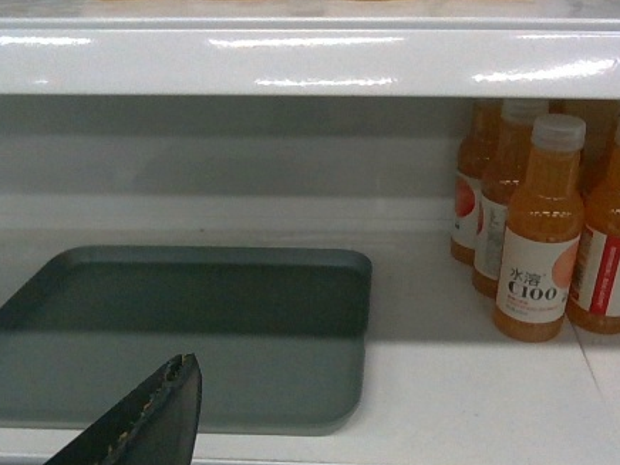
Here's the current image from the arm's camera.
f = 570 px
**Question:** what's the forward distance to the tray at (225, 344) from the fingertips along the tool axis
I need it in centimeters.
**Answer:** approx. 30.7 centimeters

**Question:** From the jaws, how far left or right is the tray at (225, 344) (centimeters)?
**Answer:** left 14.3 centimeters

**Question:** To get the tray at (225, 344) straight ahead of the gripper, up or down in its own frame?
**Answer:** down

